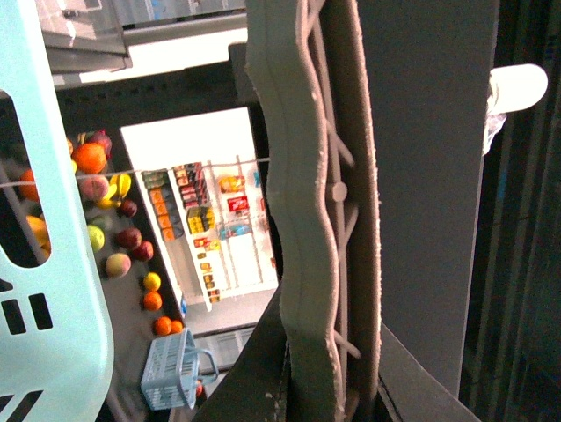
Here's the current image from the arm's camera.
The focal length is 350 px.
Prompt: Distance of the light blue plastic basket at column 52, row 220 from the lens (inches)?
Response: The light blue plastic basket at column 52, row 220 has a depth from the camera of 8.3 in.

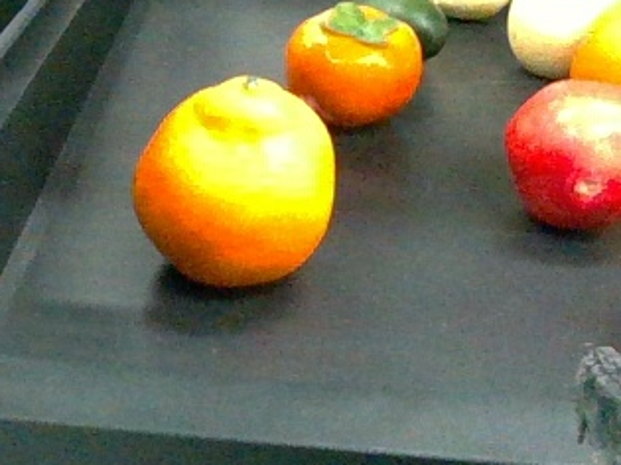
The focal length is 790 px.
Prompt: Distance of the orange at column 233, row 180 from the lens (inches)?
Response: The orange at column 233, row 180 has a depth from the camera of 12.5 in.

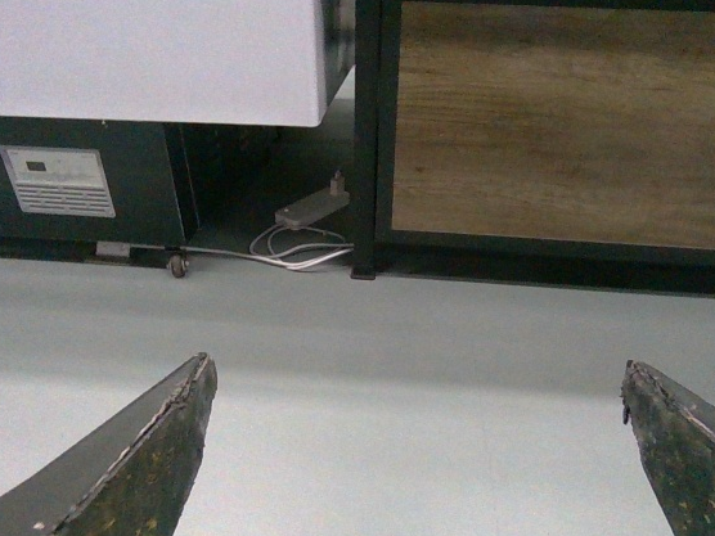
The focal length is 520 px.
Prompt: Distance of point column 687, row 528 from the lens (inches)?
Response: Point column 687, row 528 has a depth from the camera of 3.2 in.

